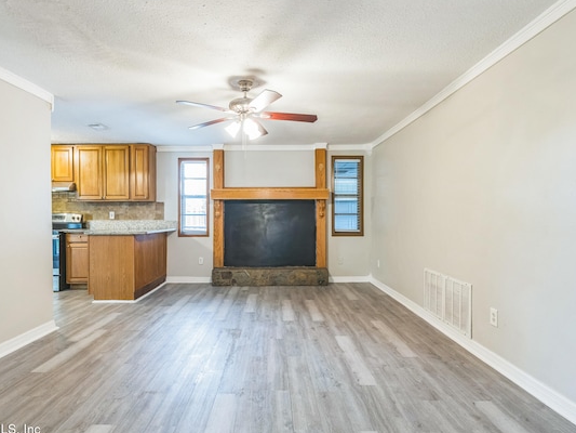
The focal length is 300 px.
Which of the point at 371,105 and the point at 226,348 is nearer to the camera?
the point at 226,348

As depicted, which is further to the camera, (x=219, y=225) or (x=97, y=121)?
(x=219, y=225)

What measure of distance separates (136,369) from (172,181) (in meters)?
3.65

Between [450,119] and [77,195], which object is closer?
[450,119]

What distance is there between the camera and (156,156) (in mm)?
5208

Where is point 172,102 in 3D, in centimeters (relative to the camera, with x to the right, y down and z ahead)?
(-126, -123, 315)

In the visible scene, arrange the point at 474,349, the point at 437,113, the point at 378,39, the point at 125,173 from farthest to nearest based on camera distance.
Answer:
the point at 125,173
the point at 437,113
the point at 474,349
the point at 378,39

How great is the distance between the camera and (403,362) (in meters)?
2.42

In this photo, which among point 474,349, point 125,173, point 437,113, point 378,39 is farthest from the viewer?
point 125,173

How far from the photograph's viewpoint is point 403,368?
7.62 ft

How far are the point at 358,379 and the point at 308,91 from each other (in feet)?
8.39

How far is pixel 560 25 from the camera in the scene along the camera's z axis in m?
1.91

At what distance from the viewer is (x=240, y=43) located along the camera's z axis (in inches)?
83.7

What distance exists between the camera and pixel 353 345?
8.89ft

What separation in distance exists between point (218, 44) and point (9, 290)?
2670 mm

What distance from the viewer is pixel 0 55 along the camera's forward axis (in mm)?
2163

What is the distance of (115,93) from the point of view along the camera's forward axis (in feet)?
9.47

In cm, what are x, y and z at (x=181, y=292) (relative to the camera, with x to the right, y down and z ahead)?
(-168, 119, 453)

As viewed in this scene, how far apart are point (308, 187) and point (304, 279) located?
5.27ft

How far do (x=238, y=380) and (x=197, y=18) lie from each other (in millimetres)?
2407

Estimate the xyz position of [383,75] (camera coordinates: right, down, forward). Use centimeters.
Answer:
(82, -124, 271)

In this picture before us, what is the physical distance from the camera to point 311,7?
1.79 meters

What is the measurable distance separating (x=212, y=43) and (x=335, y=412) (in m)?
2.54
